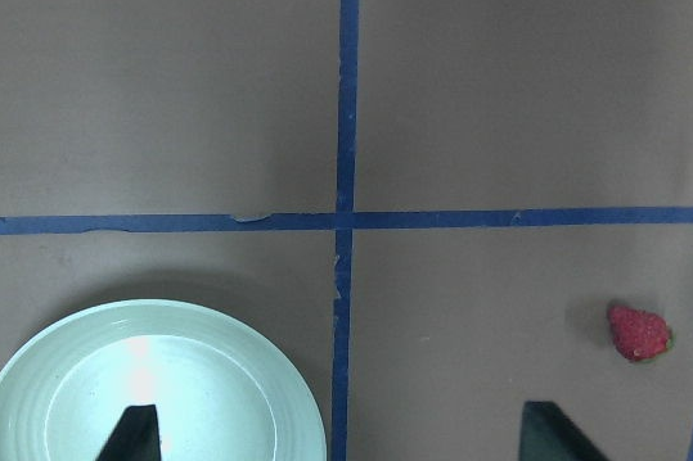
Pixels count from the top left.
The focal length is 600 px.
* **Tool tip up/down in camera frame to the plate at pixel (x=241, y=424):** down
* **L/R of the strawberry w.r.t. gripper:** right
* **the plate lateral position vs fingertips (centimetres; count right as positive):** -5
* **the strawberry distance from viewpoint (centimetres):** 34
